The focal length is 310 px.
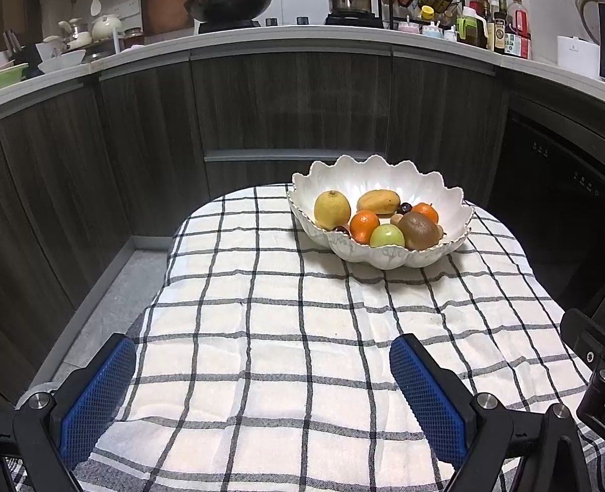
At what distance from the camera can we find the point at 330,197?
0.434 m

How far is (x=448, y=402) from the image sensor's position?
7.2 cm

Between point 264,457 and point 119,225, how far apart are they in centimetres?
112.6

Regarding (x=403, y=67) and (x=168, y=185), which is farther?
(x=168, y=185)

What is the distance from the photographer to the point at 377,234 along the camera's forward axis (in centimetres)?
40.6

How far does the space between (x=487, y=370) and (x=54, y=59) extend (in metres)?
1.344

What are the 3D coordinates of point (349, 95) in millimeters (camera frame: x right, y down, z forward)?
(148, -440, 831)

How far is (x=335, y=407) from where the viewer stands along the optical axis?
25.2 cm

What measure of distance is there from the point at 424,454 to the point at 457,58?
3.183ft

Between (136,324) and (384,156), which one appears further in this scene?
(384,156)

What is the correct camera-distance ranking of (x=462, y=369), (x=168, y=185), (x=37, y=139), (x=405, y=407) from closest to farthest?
(x=405, y=407)
(x=462, y=369)
(x=37, y=139)
(x=168, y=185)

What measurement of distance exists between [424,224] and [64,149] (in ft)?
3.202

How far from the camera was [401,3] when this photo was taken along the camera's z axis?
39.18 inches

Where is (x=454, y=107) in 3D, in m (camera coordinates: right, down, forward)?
(0.489, -0.426, 0.819)

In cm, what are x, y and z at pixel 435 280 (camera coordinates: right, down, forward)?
(18.3, 4.6, 39.3)

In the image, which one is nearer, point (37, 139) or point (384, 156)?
point (37, 139)

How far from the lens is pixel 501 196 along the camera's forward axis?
2.860ft

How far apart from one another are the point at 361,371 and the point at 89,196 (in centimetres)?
101.5

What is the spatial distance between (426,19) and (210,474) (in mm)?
1409

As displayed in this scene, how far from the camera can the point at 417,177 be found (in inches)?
21.02

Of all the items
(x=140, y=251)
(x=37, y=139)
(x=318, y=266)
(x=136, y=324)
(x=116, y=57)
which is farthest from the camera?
(x=140, y=251)

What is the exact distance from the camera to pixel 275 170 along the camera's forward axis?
0.982 m

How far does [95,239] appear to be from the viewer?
35.83 inches
